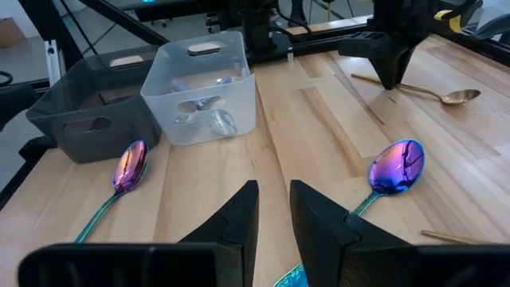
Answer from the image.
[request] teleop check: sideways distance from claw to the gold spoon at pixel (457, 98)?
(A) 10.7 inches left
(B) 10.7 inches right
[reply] (B) 10.7 inches right
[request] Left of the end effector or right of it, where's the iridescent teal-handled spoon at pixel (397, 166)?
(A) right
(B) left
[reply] (A) right
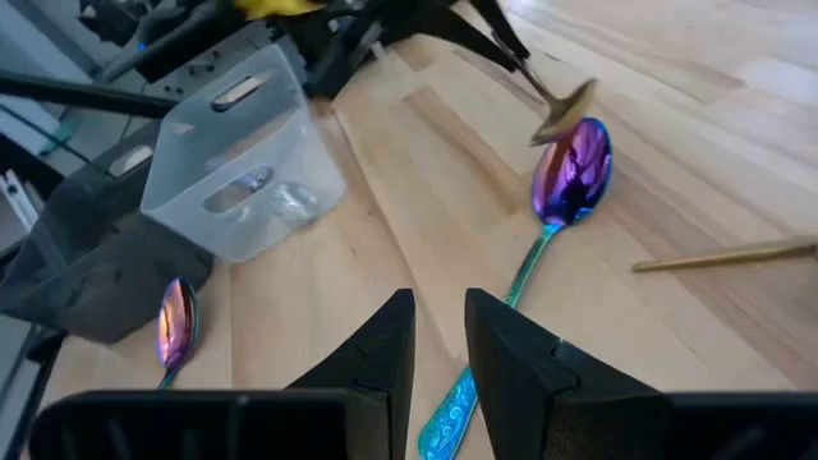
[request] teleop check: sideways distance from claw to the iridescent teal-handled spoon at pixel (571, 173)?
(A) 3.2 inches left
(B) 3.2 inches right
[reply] (B) 3.2 inches right
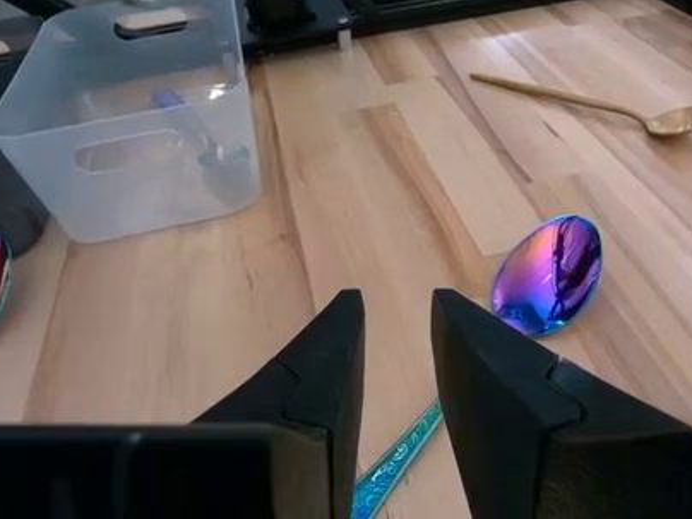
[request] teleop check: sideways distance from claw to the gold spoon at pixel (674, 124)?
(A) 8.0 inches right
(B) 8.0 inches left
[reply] (A) 8.0 inches right
